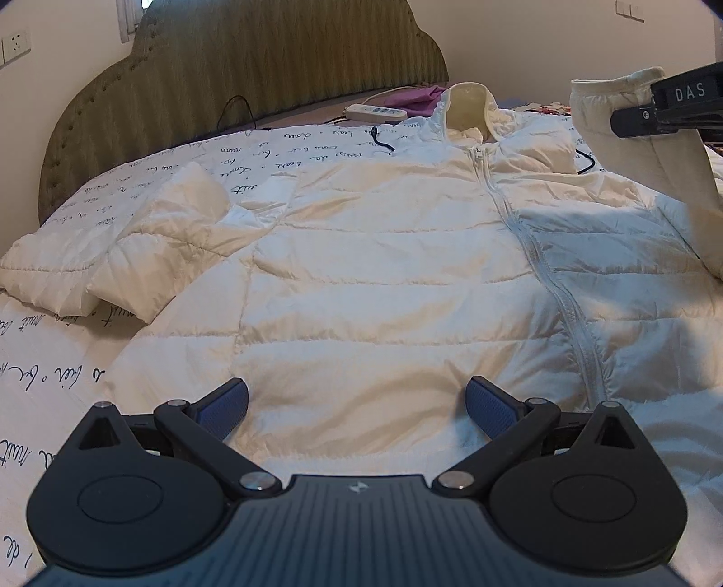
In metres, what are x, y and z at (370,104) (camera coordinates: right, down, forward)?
(0.045, -0.674, 1.045)

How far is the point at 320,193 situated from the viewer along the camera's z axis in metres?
0.278

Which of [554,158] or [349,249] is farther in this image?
[554,158]

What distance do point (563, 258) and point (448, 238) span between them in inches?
3.41

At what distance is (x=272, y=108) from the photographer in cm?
100.0

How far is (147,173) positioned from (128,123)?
38.1 centimetres

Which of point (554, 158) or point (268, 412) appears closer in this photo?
point (268, 412)

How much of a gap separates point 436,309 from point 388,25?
1632mm

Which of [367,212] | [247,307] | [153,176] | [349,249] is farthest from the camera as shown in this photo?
[153,176]

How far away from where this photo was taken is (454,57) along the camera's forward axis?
1657 millimetres

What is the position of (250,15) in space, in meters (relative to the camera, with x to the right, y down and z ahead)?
(-0.338, -0.898, 0.756)

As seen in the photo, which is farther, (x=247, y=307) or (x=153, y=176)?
(x=153, y=176)

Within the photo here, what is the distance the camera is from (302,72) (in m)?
1.015

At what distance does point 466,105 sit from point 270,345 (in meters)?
0.465

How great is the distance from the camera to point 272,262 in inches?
8.31

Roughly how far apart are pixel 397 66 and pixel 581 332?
1.672 m

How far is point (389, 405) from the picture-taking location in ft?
0.434

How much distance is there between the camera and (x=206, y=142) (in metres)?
0.553

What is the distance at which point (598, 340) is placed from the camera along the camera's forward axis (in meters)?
0.148

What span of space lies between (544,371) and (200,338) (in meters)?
0.174

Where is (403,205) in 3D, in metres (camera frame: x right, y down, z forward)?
(0.037, -0.076, 0.269)

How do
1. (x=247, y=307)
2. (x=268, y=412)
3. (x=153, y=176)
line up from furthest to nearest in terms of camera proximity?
1. (x=153, y=176)
2. (x=247, y=307)
3. (x=268, y=412)

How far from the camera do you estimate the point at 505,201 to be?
0.905ft
